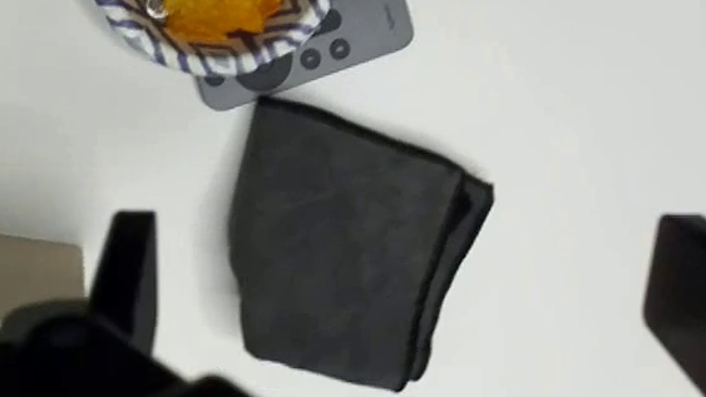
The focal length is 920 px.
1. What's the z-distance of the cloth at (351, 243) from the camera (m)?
0.579 metres
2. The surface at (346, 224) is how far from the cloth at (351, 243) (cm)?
1.2 centimetres
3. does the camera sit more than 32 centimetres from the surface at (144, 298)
No
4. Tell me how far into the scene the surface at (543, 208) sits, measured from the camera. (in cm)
64.5 centimetres
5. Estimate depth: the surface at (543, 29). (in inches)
24.1 inches
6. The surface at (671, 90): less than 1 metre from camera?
Yes
